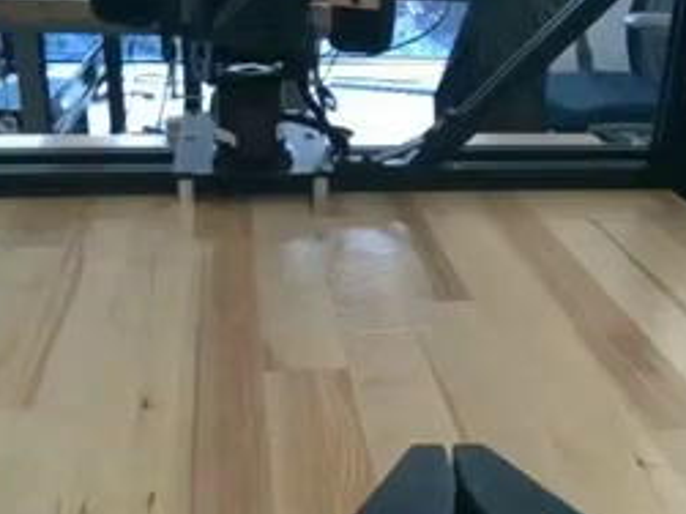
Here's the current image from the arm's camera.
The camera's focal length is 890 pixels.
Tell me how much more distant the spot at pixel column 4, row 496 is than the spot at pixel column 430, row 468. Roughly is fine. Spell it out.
twenty-seven centimetres
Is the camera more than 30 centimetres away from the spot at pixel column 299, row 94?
yes
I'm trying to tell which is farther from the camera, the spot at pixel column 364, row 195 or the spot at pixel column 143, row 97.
the spot at pixel column 143, row 97
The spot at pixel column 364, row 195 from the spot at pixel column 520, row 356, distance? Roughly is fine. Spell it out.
twenty-nine centimetres
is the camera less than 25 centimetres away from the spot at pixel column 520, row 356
no
